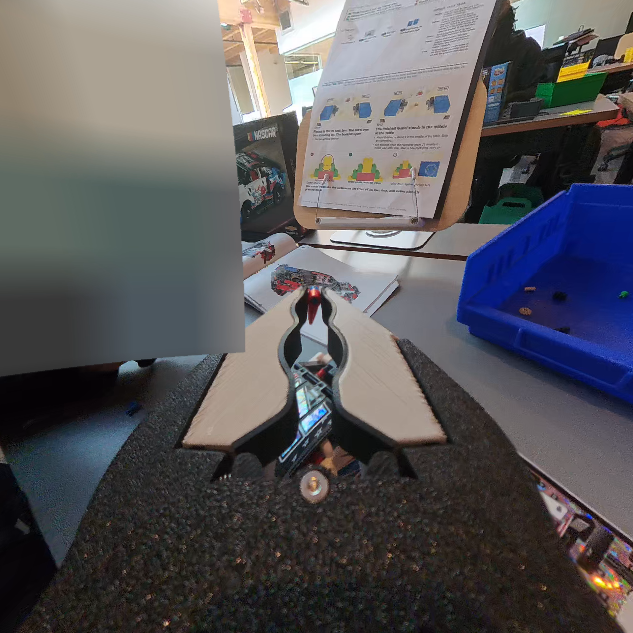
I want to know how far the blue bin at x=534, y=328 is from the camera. Roughly 0.253m from the viewpoint.
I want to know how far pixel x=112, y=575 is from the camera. Roughly 0.041m from the viewpoint.
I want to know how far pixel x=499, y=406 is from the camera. Roughly 0.252m from the viewpoint.
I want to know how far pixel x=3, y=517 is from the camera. Roughly 0.244m from the viewpoint.
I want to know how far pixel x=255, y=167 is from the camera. Roughly 0.662m from the viewpoint.
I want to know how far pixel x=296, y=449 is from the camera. Roughly 0.183m from the viewpoint.
